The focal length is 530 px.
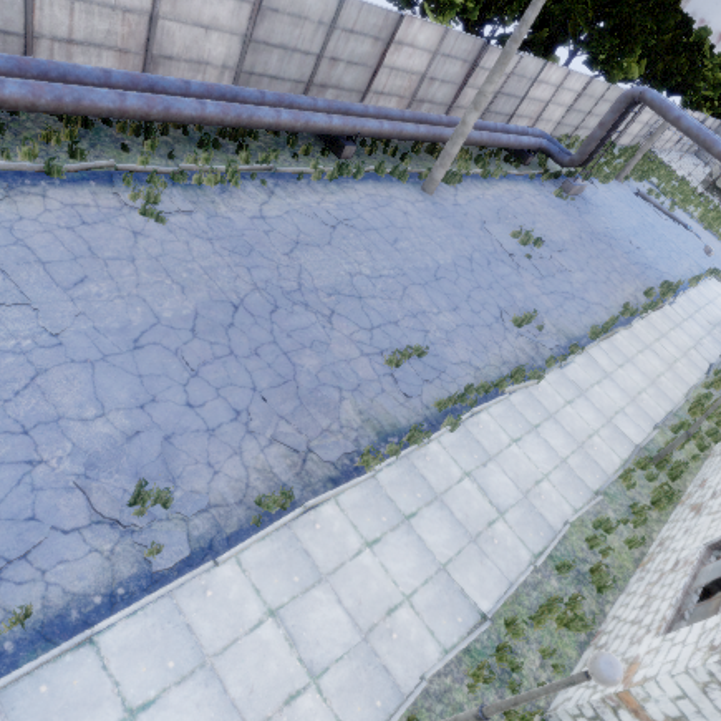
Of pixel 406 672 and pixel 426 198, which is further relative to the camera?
pixel 426 198

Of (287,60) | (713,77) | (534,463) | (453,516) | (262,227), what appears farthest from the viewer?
(713,77)

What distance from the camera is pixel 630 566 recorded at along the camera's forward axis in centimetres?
1100

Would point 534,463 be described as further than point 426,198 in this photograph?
No

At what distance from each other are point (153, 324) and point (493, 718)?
8.56 m

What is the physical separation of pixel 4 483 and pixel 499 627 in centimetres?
775

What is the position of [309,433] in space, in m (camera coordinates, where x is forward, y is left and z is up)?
(9.63, 0.93, -1.35)

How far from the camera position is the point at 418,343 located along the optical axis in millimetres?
12987

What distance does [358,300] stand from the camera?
43.0 ft

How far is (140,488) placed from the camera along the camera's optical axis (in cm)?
719

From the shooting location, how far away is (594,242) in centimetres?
2392

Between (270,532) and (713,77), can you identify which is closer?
(270,532)

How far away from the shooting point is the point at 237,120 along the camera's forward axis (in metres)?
14.3

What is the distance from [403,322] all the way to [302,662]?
8.28 metres

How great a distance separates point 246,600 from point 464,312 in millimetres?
10098

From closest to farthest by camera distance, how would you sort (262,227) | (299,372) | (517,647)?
(517,647), (299,372), (262,227)

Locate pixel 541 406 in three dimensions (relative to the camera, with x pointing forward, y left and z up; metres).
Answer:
(13.49, -4.63, -1.21)

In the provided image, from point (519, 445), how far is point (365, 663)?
640 cm

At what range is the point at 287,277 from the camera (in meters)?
12.5

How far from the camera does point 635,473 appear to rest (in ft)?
43.9

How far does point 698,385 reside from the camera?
18335 millimetres

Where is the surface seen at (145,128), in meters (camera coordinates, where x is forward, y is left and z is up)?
(13.74, 5.45, 5.84)

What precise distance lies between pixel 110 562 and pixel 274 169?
11859mm
